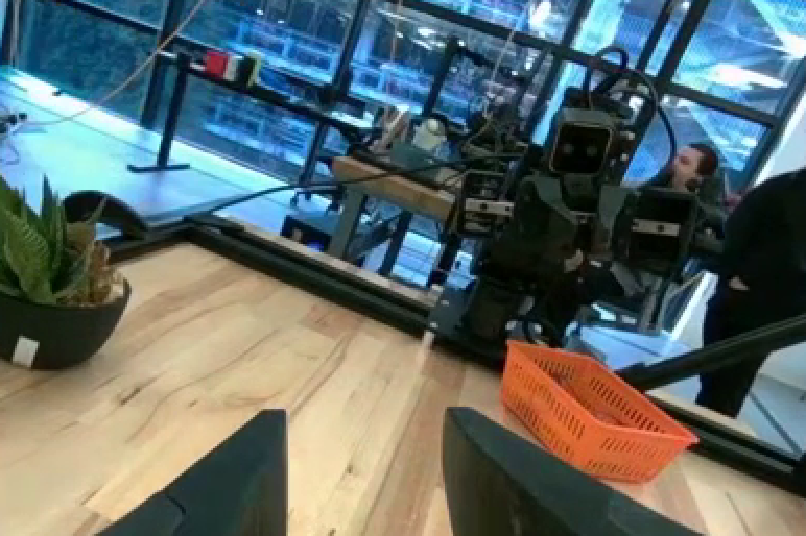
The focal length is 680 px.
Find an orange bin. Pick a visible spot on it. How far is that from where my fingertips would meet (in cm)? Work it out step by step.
Where the fingertips would meet: pixel (374, 440), depth ≈ 11.0 cm
Orange bin: pixel (596, 422), depth ≈ 53.0 cm
Ahead = object depth − fingertip depth = 53.0 − 11.0 = 42.0 cm
Right of the fingertips ≈ 21.4 cm
Down from the fingertips ≈ 6.0 cm
Total distance = √(ahead² + right² + down²) = √(42.0² + 21.4² + 6.0²) = 47.5 cm
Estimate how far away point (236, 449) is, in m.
0.09
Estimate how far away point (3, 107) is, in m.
4.31
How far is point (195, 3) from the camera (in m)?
3.99
